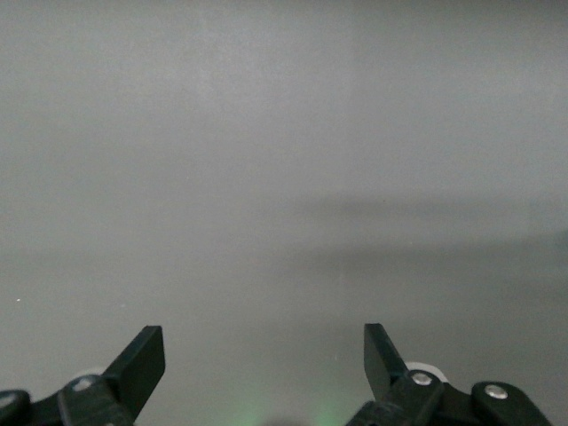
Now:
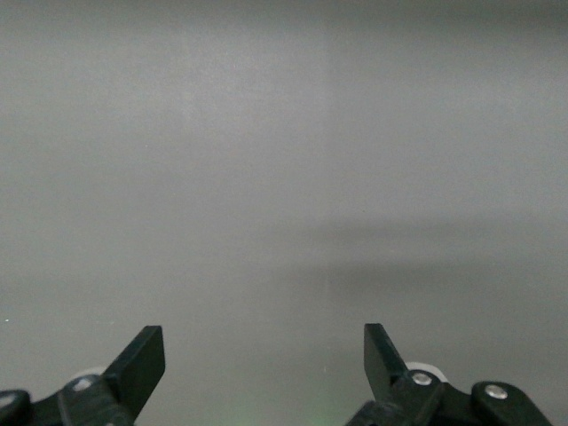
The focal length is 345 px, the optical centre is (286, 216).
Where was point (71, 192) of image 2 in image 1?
[80, 172]
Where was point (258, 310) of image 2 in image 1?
[271, 298]
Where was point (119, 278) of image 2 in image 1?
[129, 261]
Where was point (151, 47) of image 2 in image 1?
[165, 20]
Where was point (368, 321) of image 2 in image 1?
[382, 312]
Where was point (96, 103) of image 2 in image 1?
[106, 79]
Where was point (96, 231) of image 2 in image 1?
[106, 213]
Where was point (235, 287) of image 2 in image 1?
[248, 275]
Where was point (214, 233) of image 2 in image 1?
[228, 219]
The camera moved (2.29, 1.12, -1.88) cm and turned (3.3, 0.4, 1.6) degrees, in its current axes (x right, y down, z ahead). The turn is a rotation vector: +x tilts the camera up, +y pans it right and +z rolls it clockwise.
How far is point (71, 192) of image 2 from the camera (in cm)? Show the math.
Same point in image 1: (80, 172)
Lens distortion: small
With the camera's turn undone = (80, 172) rotated by (-3.3, -0.4, -1.6) degrees = (77, 198)
Disparity in x = 77 - 71 = 6 px, too small to triangulate
Depth by eye ≈ 56.0 cm
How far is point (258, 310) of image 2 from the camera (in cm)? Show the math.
Same point in image 1: (271, 298)
Lens distortion: small
With the camera's turn undone = (271, 298) rotated by (-3.3, -0.4, -1.6) degrees = (271, 320)
Disparity in x = 271 - 258 = 13 px
Pixels from centre = 271 - 286 = -15 px
Depth = (focal length · move right - pixels from centre · move ahead) / disparity = (345 · 2.29 - (-15) · (-1.88)) / 13 = (790.05 - 28.2) / 13 = 761.85 / 13 = 58.6 cm
